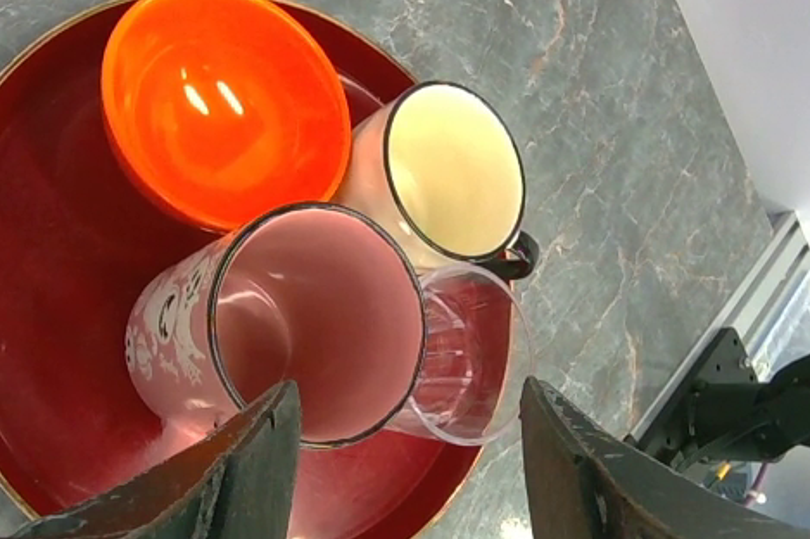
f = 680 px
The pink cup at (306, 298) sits 16 centimetres from the gripper's fingertips.
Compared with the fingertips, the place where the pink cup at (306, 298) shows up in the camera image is higher.
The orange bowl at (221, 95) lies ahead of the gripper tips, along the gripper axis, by 20 centimetres.
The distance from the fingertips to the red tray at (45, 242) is 22 centimetres.
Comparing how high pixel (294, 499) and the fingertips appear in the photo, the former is lower.
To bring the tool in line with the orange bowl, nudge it left.
